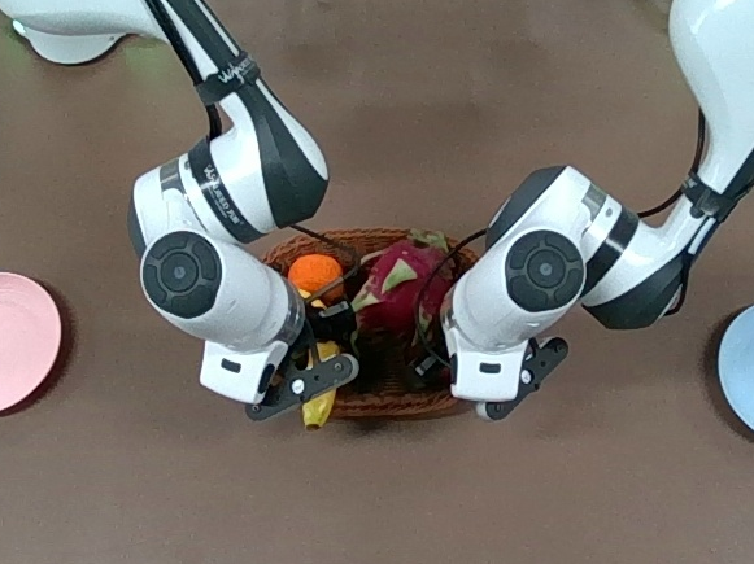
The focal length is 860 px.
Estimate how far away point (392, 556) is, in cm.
103.3
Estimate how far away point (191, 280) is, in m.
0.685
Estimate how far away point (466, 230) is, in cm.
118.3
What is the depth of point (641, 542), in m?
1.034
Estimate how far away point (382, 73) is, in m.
1.268
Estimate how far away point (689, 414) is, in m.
1.086
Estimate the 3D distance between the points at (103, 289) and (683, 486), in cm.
80.4
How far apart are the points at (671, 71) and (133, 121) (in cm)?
80.0
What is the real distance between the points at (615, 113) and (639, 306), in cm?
56.9
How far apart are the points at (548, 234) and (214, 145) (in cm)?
29.7
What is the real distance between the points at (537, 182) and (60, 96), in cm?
84.3
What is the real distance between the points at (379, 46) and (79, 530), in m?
0.798
